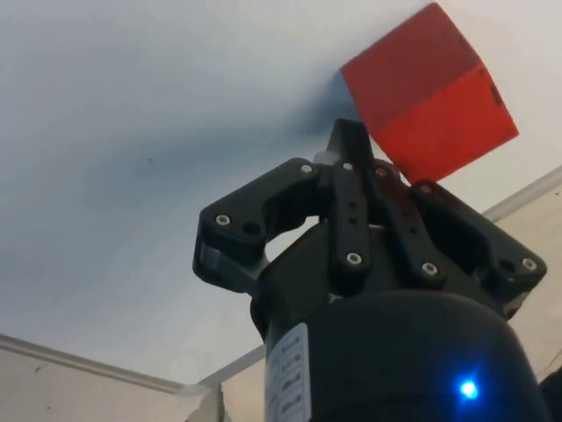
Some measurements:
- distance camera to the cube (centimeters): 19
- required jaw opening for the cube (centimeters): 5
